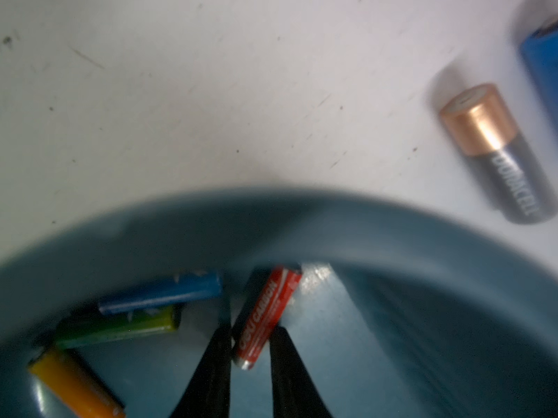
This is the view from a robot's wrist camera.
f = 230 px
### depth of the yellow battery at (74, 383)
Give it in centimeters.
~8 cm

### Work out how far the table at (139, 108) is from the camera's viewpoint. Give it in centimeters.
~7 cm

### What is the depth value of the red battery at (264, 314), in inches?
~3 in

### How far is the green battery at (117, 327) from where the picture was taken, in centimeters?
~8 cm

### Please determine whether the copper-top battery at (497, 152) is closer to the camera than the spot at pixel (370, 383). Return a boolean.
true

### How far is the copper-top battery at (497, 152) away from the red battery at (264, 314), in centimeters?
~9 cm

